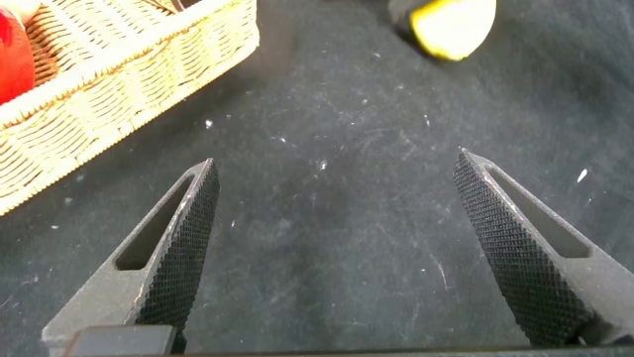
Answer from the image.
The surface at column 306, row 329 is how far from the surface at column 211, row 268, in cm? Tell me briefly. Roughly 7.0 cm in a straight line.
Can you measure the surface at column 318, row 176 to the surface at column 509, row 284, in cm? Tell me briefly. About 15.6 cm.
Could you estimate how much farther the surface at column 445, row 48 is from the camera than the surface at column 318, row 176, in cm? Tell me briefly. Close to 3.7 cm.
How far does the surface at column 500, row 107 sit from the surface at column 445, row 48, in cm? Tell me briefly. Best guess: 7.7 cm.
